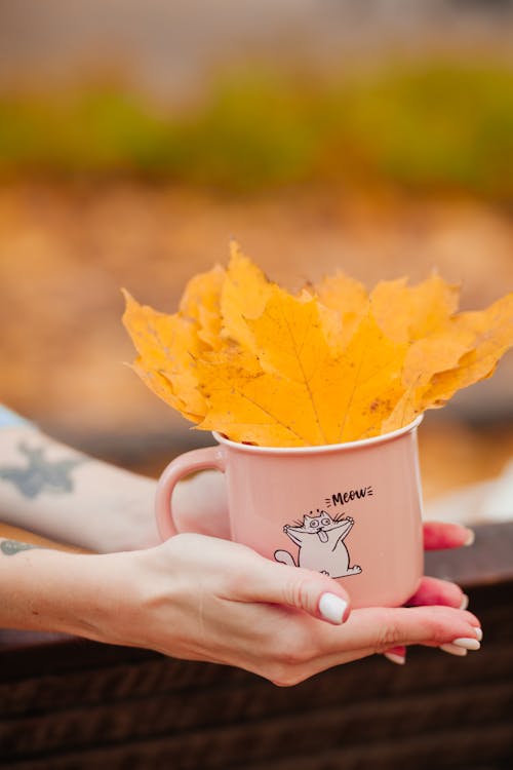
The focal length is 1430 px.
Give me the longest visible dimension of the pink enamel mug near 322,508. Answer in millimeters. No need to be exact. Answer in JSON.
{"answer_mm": 118}

